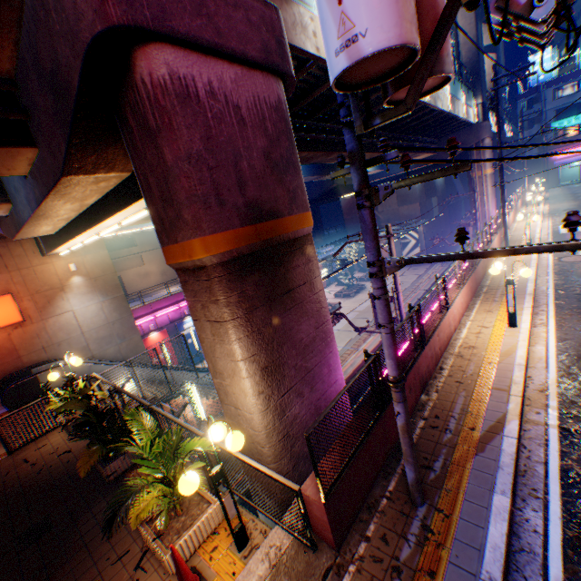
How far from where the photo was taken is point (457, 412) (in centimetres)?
659

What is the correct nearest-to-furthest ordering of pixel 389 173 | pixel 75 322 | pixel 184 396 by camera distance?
pixel 184 396 < pixel 75 322 < pixel 389 173

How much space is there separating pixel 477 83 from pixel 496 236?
17160mm

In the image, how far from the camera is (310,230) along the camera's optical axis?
6824 mm

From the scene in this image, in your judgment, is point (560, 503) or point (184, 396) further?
point (184, 396)

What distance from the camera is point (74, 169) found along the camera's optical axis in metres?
6.01

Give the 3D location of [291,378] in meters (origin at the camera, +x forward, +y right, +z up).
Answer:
(6.23, 0.03, -1.88)

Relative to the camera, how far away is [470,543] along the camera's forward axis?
13.8ft

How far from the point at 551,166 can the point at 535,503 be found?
62.3 metres

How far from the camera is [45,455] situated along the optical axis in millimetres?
8586

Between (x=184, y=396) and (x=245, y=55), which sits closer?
(x=245, y=55)

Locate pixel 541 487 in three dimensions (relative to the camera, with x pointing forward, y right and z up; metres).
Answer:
(4.87, 4.21, -3.29)

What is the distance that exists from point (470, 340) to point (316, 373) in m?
5.71

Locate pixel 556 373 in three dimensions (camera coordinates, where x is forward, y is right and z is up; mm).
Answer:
(7312, 6684, -2091)

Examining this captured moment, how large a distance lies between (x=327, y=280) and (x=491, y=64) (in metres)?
33.1

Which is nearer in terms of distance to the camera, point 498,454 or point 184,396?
point 498,454

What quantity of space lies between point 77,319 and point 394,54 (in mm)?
20814

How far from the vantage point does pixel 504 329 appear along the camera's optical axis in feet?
31.1

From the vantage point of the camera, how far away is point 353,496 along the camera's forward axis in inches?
190

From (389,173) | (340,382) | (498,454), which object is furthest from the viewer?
(389,173)

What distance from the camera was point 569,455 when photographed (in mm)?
5273

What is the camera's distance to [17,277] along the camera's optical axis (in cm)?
1570

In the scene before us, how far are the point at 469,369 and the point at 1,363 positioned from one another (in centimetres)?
2131
